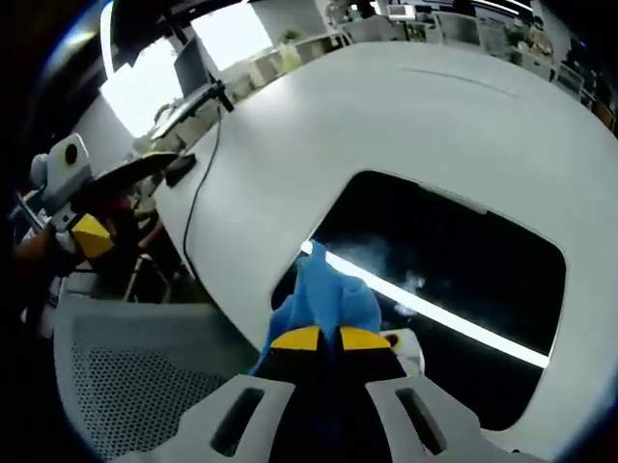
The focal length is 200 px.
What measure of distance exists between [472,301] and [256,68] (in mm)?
4556

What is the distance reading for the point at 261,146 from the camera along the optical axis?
11.94 inches

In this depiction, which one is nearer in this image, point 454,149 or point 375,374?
point 375,374

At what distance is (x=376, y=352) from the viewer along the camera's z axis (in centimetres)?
7.8

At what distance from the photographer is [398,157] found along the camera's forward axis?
0.196 meters

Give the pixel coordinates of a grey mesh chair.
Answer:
(136,386)

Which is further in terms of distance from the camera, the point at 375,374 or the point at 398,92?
the point at 398,92

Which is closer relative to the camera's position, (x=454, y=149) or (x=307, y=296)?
(x=307, y=296)

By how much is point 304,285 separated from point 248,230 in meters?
0.119

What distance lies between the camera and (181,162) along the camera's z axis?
382 mm

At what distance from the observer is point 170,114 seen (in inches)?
56.13

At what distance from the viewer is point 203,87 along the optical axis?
53.2 cm

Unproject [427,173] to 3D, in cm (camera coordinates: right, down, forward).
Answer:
(10.7, -6.3, 17.5)

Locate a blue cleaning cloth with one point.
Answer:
(323,299)

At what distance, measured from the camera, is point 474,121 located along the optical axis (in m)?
0.192

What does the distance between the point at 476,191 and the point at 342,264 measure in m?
0.146

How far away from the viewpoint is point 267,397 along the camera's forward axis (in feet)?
0.165

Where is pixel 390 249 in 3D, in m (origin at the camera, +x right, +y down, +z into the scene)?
(0.054, 0.010, 0.148)

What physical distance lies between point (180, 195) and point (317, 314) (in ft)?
1.255

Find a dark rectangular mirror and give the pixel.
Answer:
(454, 260)
